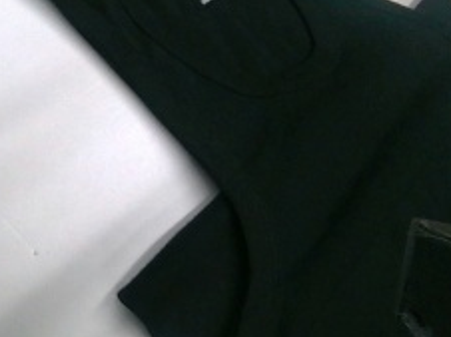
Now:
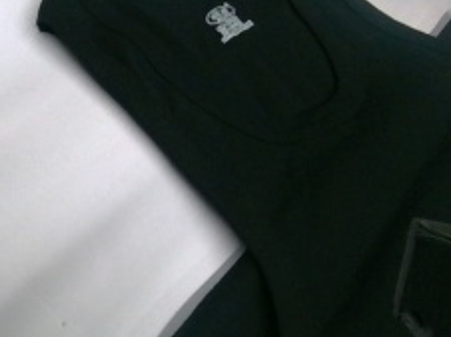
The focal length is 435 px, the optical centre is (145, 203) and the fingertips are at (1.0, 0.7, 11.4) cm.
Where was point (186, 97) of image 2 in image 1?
[164, 49]
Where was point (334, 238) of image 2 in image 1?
[307, 184]
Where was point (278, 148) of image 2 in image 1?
[253, 100]
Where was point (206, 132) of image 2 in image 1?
[183, 82]
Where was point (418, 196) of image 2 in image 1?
[390, 149]
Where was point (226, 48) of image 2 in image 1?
[205, 9]
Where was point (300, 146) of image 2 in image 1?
[275, 100]
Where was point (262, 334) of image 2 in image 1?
[234, 269]
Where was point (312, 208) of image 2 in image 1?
[286, 156]
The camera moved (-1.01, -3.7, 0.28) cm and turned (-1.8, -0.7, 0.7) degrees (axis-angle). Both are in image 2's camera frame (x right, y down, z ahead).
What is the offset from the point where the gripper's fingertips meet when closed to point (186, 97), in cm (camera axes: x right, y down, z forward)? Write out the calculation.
In image 1: (164, 49)
Lens distortion: small
With the camera's turn undone = (164, 49) rotated by (1.8, 0.7, -0.7) degrees = (168, 33)
Shift in y = 33 - 97 = -64 px
Pixels from centre = 33 - 203 = -170 px
Depth = (focal length · move down - pixels from centre · move ahead) / shift = (435 · (-3.7) - (-170) · 0.28) / (-64) = (-1609.5 - (-47.6)) / (-64) = -1561.9 / (-64) = 24.4 cm
Right of the camera = (x - centre x) · depth / focal length = (186 - 145) · 24.4 / 435 = 2.3 cm
Down from the camera = (y - centre y) · depth / focal length = (97 - 203) · 24.4 / 435 = -5.9 cm
Offset = (right, down, depth) - fingertips = (2.3, -5.9, 24.4) - (1.0, 0.7, 11.4) = (1.3, -6.6, 13.0) cm
If I closed now, would that point be between the fingertips? no
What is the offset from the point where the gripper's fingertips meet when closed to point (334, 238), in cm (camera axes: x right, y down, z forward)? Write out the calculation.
In image 1: (307, 184)
Lens distortion: small
With the camera's turn undone = (307, 184) rotated by (1.8, 0.7, -0.7) degrees = (313, 168)
Shift in y = 168 - 238 = -70 px
Pixels from centre = 168 - 203 = -35 px
Depth = (focal length · move down - pixels from centre · move ahead) / shift = (435 · (-3.7) - (-35) · 0.28) / (-70) = (-1609.5 - (-9.8)) / (-70) = -1599.7 / (-70) = 22.9 cm
Right of the camera = (x - centre x) · depth / focal length = (334 - 145) · 22.9 / 435 = 9.9 cm
Down from the camera = (y - centre y) · depth / focal length = (238 - 203) · 22.9 / 435 = 1.8 cm
Offset = (right, down, depth) - fingertips = (9.9, 1.8, 22.9) - (1.0, 0.7, 11.4) = (8.9, 1.1, 11.5) cm
If I closed now, would that point be between the fingertips? no
